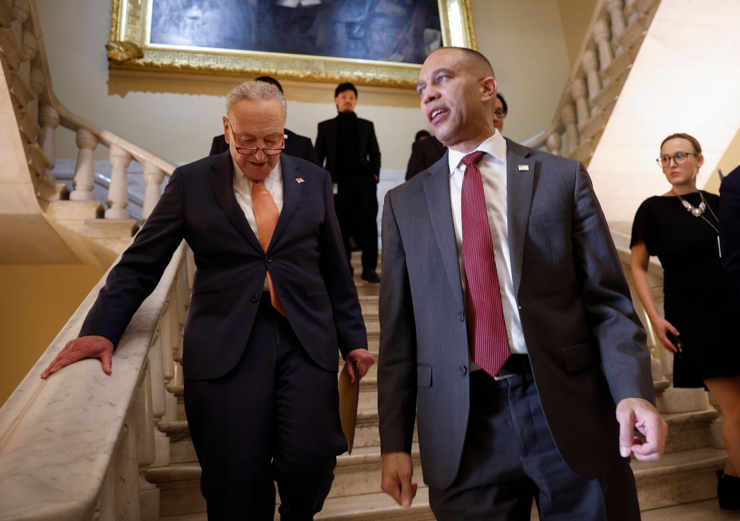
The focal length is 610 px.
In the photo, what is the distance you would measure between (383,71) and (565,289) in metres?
6.25

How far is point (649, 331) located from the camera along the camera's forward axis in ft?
12.1

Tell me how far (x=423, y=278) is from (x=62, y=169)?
5.27 m

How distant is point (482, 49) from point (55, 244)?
534cm

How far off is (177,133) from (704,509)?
5.72 m

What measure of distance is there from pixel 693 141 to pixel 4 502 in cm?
308

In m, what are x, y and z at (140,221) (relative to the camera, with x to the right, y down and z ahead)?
(-1.95, -0.33, 5.21)

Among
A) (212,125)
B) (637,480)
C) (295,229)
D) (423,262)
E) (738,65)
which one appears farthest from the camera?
(212,125)

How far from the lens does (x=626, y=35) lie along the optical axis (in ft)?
15.8

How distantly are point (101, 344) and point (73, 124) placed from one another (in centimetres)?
411

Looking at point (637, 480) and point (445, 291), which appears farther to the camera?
point (637, 480)

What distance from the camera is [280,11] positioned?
7.06m

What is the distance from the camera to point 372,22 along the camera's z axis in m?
7.39

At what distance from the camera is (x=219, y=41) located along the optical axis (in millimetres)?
6805

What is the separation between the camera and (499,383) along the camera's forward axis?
1379mm

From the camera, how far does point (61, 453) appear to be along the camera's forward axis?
101cm

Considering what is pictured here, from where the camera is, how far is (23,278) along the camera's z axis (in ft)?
20.1

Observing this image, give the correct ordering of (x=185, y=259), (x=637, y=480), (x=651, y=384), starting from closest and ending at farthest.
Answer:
1. (x=651, y=384)
2. (x=637, y=480)
3. (x=185, y=259)

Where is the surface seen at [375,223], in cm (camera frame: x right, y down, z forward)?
(4, -27, 456)

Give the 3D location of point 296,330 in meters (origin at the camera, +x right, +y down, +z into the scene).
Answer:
(-0.20, 0.19, 1.70)

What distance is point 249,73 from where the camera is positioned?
266 inches

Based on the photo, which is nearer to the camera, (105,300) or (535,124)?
(105,300)

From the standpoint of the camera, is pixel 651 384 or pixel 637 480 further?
pixel 637 480
